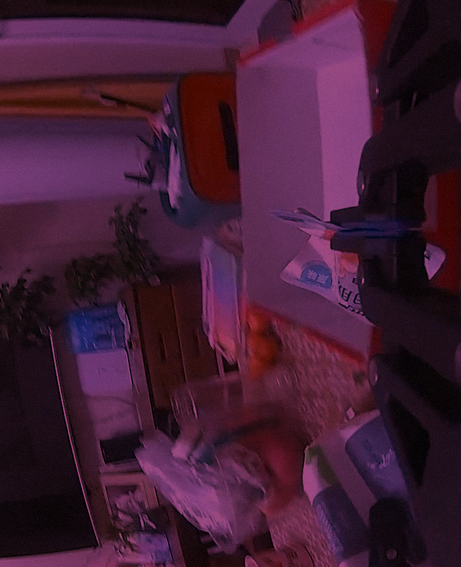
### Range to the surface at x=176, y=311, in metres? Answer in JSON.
{"value_m": 1.78}

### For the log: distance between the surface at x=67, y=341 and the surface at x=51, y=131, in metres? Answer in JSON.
{"value_m": 0.96}

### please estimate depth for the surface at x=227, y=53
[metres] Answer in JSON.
{"value_m": 1.64}

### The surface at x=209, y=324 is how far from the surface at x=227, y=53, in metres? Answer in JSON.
{"value_m": 1.32}

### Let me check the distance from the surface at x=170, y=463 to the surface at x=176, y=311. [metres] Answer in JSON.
{"value_m": 1.15}

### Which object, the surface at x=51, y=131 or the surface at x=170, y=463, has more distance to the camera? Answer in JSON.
{"value": "surface at x=51, y=131"}

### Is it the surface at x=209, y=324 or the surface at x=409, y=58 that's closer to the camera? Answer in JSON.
{"value": "surface at x=409, y=58"}

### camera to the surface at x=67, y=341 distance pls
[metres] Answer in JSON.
{"value_m": 1.96}

